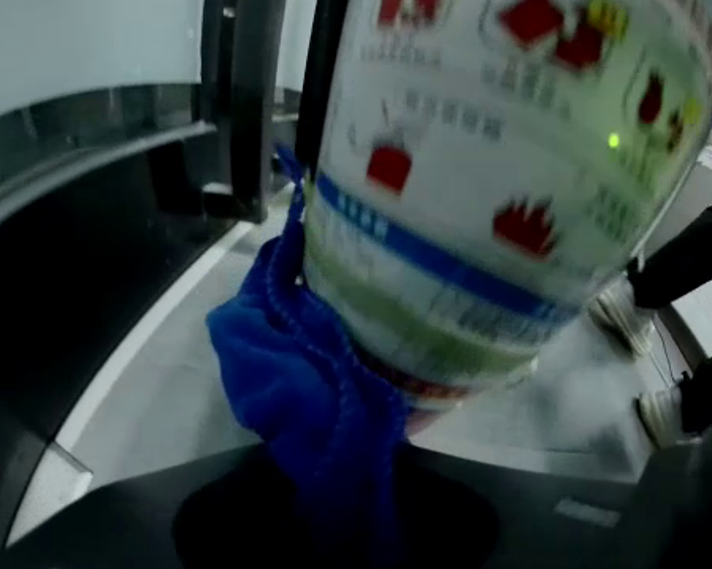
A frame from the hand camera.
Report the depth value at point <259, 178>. 27.0 cm
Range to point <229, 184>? 27.1 cm
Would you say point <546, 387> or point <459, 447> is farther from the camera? Point <546, 387>
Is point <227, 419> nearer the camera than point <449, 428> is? Yes
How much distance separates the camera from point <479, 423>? 20.2 cm
